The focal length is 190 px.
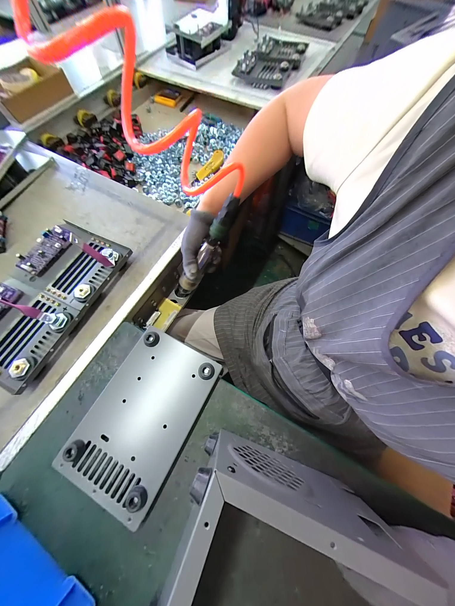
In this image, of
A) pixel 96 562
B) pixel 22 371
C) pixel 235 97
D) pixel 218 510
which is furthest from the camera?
pixel 235 97

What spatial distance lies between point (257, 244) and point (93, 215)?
903 millimetres

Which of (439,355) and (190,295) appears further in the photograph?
(190,295)

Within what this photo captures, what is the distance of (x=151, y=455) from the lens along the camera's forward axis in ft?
0.90

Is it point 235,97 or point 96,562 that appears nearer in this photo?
point 96,562

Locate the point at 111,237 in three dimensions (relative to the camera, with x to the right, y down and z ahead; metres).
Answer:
(-0.261, -0.147, 0.432)

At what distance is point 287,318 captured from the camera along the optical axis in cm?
38.2

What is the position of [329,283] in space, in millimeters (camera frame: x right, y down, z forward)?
(123, -24, 232)

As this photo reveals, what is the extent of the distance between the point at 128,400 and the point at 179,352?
0.342 feet

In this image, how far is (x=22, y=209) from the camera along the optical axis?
0.46 m

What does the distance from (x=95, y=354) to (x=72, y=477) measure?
0.17m

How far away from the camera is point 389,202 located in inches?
6.44

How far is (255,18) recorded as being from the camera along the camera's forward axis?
89.0 cm

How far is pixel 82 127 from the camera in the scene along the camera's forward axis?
63.0cm

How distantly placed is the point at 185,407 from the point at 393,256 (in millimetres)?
320

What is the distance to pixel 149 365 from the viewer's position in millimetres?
319

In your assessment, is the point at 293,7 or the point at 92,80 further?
the point at 293,7

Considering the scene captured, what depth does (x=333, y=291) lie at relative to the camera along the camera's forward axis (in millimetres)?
228

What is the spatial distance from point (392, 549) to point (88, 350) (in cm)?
44.2

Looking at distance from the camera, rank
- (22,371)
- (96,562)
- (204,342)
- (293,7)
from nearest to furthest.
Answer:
(96,562)
(22,371)
(204,342)
(293,7)

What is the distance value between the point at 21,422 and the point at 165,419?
23.5cm

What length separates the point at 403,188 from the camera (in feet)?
0.51

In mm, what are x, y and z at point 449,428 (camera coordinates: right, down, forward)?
(199, 113, 172)
